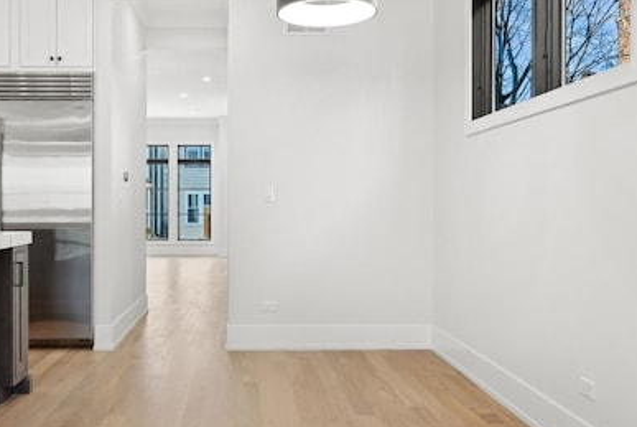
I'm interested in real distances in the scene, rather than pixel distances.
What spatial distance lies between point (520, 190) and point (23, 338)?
285cm

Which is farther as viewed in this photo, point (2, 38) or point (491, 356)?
point (2, 38)

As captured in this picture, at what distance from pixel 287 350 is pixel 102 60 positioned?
2.60 m

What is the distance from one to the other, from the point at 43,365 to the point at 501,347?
2.94 m

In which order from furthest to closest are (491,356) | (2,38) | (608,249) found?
(2,38) → (491,356) → (608,249)

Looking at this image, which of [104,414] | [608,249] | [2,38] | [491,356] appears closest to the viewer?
[608,249]

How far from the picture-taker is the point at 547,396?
9.47 ft

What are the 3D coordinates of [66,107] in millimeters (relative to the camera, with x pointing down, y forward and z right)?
(-795, 4441, -1904)

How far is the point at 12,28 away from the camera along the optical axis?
4380mm

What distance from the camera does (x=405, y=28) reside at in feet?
15.6

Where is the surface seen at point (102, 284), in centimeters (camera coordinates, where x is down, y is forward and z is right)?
(54, 449, -165)

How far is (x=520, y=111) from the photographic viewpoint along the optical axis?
10.6 feet

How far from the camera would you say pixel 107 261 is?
4.51 metres

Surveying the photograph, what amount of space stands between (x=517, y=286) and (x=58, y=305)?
3256 millimetres

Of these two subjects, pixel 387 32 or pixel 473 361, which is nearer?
pixel 473 361

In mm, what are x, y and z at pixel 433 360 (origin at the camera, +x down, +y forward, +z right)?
(1042, 4345, 808)

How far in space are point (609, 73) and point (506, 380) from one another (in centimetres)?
168

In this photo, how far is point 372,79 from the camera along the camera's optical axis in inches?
186

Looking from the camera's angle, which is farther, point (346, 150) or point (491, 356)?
point (346, 150)

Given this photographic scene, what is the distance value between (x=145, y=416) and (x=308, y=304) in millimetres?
1864

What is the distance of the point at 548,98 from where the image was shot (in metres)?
2.95

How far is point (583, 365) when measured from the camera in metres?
2.61

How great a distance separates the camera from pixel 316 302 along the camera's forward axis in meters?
4.65
